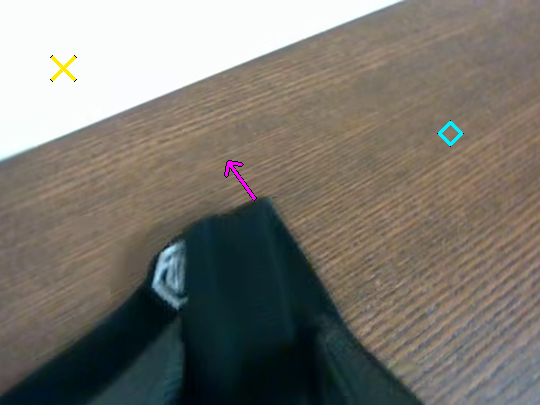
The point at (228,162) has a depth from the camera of 13.9 cm.
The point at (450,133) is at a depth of 14.9 cm.
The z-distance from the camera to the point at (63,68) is 13.5 cm.
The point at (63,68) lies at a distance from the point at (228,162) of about 7.2 cm.
